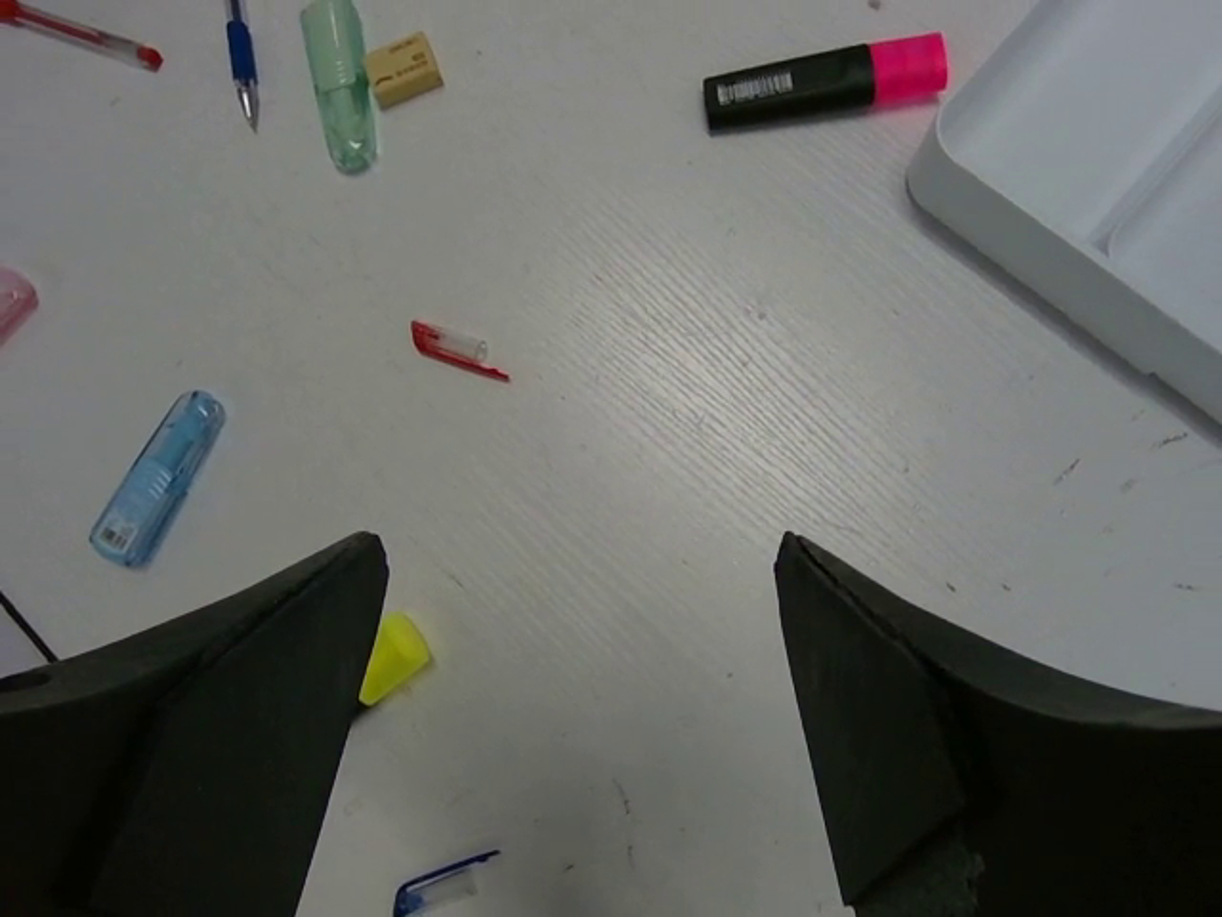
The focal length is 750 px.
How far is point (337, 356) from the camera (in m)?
0.346
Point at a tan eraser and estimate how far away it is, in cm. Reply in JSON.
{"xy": [401, 71], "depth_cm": 34.8}
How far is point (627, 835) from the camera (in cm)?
30.8
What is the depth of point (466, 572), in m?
0.328
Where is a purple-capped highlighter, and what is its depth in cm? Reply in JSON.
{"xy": [898, 71], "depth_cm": 32.2}
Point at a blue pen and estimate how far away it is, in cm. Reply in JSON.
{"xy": [239, 37], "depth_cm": 36.5}
